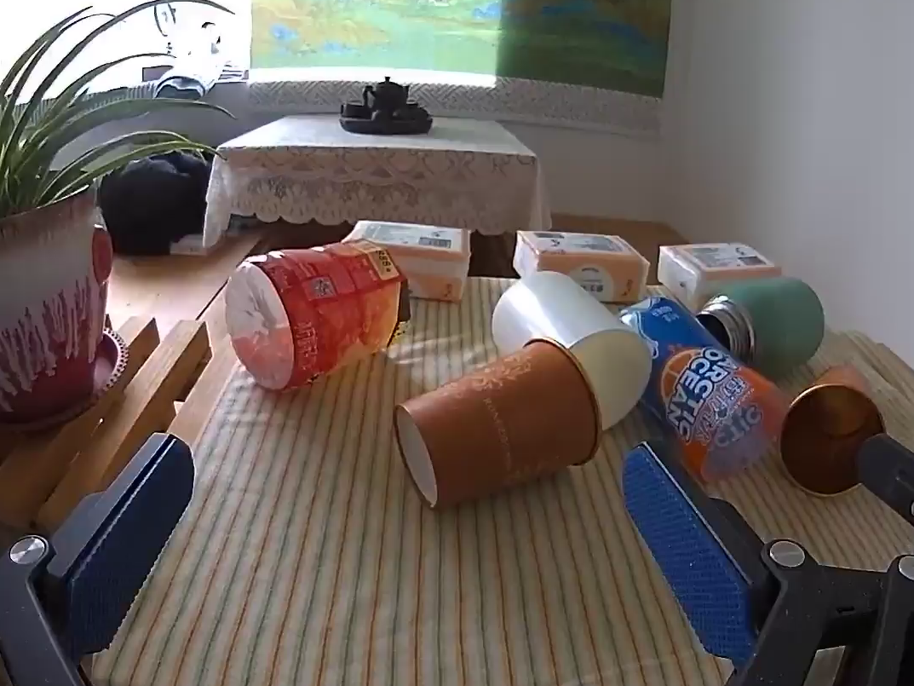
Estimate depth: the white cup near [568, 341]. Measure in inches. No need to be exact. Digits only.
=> 11
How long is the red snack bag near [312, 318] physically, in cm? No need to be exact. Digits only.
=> 12
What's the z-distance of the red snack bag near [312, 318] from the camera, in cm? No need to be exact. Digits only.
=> 29
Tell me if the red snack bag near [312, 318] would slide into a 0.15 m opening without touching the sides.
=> yep
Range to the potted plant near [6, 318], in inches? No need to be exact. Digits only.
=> 9
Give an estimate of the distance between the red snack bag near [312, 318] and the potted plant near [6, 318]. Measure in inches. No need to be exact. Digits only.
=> 7
